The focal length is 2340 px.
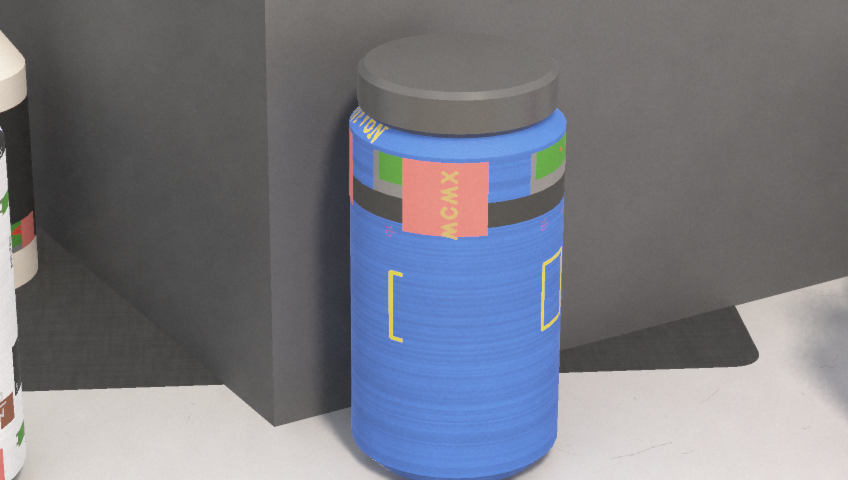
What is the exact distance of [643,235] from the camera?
869 mm

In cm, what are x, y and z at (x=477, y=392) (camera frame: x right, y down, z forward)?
(1.7, 4.9, 75.2)

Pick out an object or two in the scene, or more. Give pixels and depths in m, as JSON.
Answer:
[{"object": "jar", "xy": [456, 255], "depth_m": 0.733}]

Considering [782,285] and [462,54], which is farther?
[782,285]

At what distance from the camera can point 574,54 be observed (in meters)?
0.824

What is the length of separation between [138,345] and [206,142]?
9.8 cm

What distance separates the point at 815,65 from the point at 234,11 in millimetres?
240

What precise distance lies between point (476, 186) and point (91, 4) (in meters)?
0.220

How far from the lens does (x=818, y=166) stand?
0.904 m

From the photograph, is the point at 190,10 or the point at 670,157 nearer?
the point at 190,10

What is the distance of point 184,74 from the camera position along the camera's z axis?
0.817 meters

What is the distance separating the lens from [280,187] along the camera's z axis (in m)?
0.778

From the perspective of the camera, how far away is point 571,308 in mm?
862

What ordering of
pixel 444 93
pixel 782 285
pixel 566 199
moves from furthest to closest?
pixel 782 285, pixel 566 199, pixel 444 93

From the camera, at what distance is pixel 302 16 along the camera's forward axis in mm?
760

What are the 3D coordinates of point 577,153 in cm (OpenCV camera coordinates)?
(5.5, -3.1, 83.9)

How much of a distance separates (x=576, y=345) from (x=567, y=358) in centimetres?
1.1

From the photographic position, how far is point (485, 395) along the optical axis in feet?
2.471
